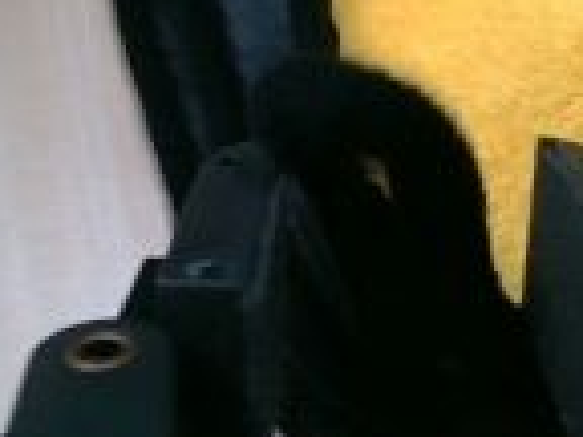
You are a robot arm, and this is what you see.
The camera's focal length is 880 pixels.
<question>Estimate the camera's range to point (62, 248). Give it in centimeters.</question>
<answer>17.4 centimeters</answer>
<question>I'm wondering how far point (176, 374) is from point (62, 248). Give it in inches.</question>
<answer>4.3 inches</answer>
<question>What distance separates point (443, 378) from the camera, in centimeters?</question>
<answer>12.4 centimeters</answer>
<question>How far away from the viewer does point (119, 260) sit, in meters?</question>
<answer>0.170 meters</answer>
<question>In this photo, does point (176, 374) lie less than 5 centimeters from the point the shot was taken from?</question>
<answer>No</answer>
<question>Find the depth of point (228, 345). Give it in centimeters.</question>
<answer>7.4 centimeters</answer>
